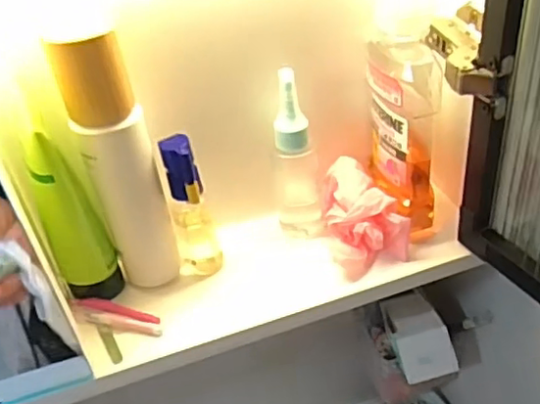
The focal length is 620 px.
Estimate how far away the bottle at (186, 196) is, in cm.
41.1
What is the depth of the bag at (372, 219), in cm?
43.8
